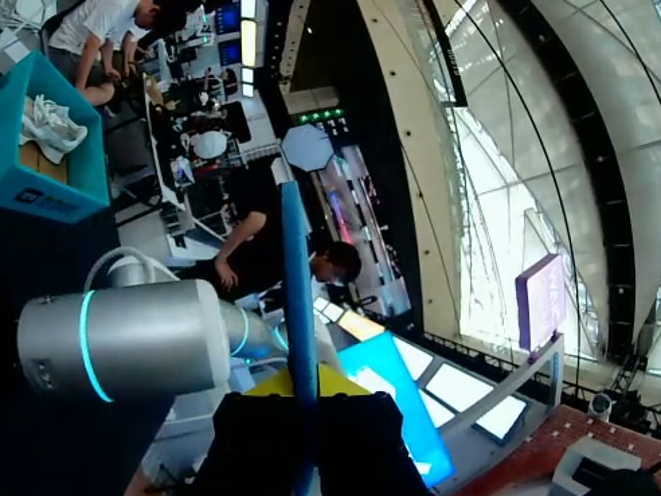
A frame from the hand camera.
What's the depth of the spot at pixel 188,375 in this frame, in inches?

Measured from the camera, the spot at pixel 188,375 is 7.0 inches away.

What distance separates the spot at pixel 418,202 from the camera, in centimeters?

The spot at pixel 418,202 is at a depth of 557.1 centimeters.

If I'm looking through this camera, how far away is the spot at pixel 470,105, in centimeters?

The distance from the camera to the spot at pixel 470,105 is 452.1 centimeters.

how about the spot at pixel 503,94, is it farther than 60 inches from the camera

yes

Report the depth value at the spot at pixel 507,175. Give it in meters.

The spot at pixel 507,175 appears at a camera distance of 4.332 meters.

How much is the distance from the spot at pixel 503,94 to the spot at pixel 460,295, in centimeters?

The estimated distance from the spot at pixel 460,295 to the spot at pixel 503,94 is 412.5 centimeters.

